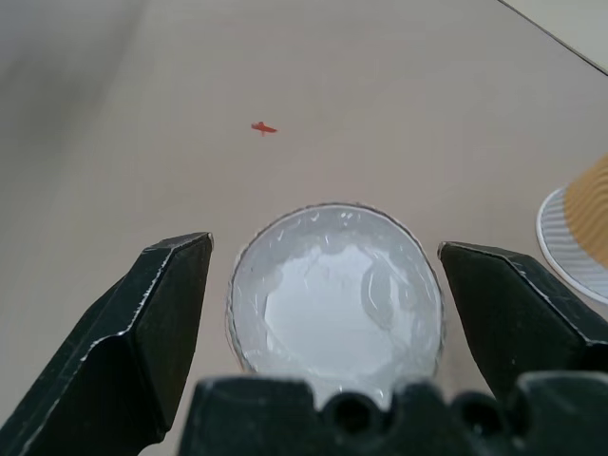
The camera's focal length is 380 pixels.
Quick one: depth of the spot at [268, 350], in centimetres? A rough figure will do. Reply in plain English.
The spot at [268, 350] sits 9 cm from the camera.
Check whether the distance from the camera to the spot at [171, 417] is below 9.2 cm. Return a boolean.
true
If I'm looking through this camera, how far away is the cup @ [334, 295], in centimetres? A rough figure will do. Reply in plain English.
The camera's distance to the cup @ [334, 295] comes out to 10 cm.
